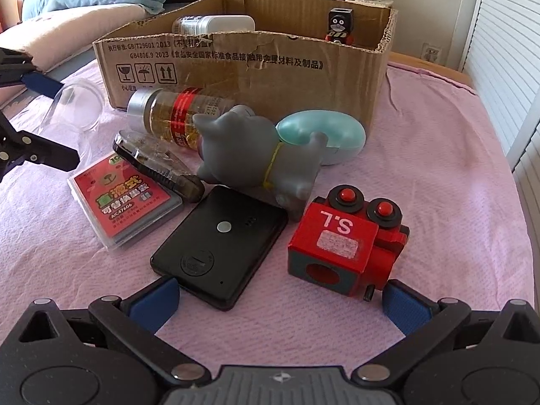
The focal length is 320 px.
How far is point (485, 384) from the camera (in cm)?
4.5
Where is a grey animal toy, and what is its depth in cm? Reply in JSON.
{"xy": [241, 150], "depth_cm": 15.9}
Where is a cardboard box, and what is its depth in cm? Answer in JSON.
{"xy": [283, 68], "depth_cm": 19.2}
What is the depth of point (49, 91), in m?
0.215
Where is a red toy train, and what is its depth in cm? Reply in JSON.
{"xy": [347, 243], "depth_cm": 13.8}
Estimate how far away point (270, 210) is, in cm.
17.5
